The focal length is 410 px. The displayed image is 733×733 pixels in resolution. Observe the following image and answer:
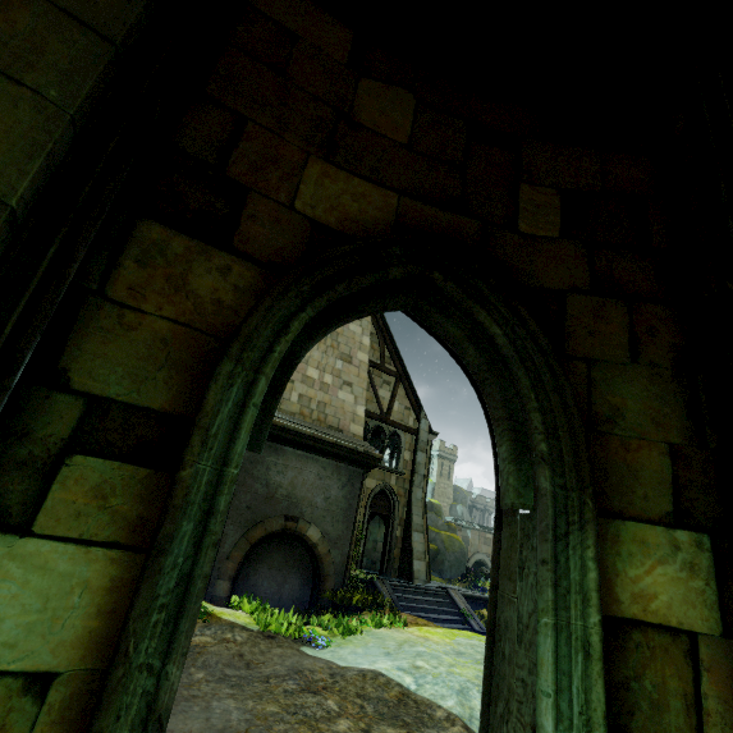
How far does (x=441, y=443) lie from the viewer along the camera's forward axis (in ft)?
199

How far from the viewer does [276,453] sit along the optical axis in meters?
12.3

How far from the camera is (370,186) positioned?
235 cm

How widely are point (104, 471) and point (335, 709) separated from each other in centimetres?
663

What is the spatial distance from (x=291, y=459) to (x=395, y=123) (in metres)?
11.1

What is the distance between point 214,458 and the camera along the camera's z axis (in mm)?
1584

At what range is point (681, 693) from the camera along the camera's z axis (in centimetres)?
161

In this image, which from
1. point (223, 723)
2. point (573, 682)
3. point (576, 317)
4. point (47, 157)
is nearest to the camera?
point (47, 157)

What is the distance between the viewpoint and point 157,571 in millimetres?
1348

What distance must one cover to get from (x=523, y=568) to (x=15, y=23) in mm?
2841

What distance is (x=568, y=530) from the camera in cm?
184

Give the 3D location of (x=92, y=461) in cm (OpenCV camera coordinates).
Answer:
(-95, 33, 140)

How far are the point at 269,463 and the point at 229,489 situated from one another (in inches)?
433

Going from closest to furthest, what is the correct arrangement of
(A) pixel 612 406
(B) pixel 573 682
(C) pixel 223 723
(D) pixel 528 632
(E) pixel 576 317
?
1. (B) pixel 573 682
2. (D) pixel 528 632
3. (A) pixel 612 406
4. (E) pixel 576 317
5. (C) pixel 223 723

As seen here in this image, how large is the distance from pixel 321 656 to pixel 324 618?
275cm

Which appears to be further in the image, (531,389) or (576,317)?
(576,317)

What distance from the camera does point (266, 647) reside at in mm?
7869

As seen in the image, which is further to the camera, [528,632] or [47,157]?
[528,632]

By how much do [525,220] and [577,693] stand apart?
93.7 inches

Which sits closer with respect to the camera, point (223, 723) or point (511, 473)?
point (511, 473)

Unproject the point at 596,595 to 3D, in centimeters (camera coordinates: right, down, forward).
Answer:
(95, 95, 169)

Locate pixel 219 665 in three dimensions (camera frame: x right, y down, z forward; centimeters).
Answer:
(-252, 511, 685)

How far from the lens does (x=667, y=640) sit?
5.52ft
